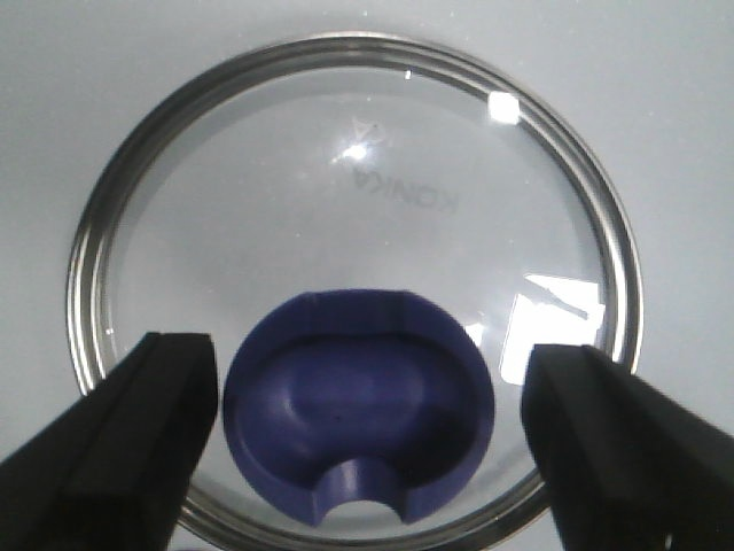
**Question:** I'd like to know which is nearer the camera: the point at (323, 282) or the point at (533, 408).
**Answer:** The point at (533, 408).

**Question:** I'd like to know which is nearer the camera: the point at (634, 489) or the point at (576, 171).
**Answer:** The point at (634, 489).

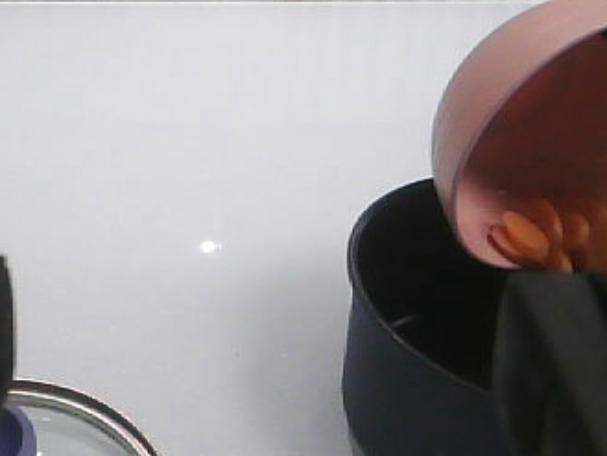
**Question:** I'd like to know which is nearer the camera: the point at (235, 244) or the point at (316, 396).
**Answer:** The point at (316, 396).

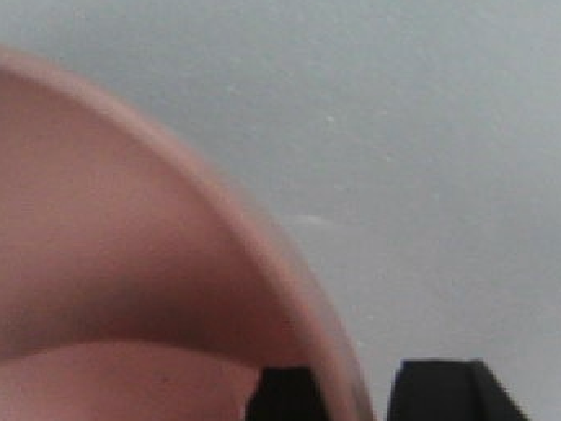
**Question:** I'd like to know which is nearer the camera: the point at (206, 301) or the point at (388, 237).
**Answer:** The point at (206, 301).

